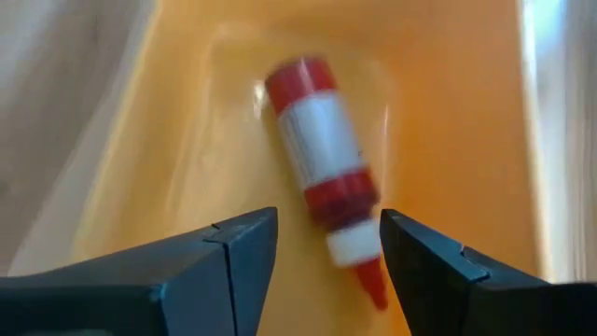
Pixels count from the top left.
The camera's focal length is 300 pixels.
how far left or right do the fingers have to go to be in line with the red food coloring bottle seen at (322,164)
Use cm.
Left 0.3 cm.
What distance along the pointing axis separates the jaws from the red food coloring bottle seen at (322,164) (cm)?
2.8 cm.
